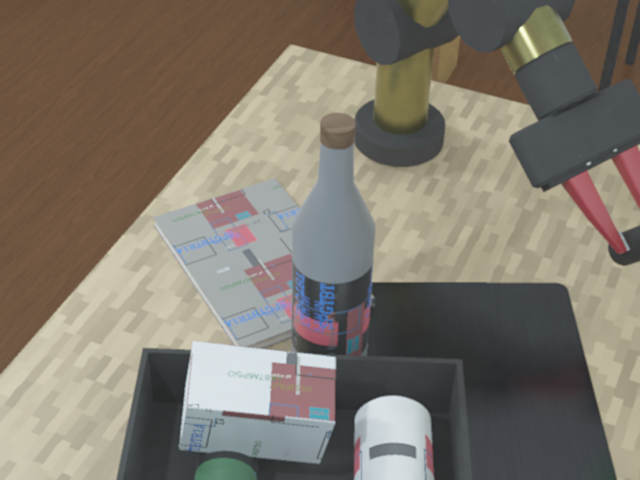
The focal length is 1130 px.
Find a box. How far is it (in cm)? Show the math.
Pixel: (258, 402)
Edges: (185, 395), (334, 411)
Apparent size = √((334 − 185)² + (411 − 395)²) = 150 px
Physical size ≈ 12.6 cm
Distance from the camera = focal length × physical size ÷ apparent size = 1130 × 12.6 ÷ 150 = 94.9 cm
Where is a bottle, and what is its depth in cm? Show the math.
Pixel: (333, 252)
Edges: (292, 232), (374, 235)
Apparent size = √((374 − 292)² + (235 − 232)²) = 82 px
Physical size ≈ 7.4 cm
Distance from the camera = focal length × physical size ÷ apparent size = 1130 × 7.4 ÷ 82 = 102.0 cm
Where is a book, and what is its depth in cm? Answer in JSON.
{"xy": [239, 259], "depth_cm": 124.6}
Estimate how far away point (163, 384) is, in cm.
108.6
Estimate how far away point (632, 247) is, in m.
1.120
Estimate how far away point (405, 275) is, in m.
1.253
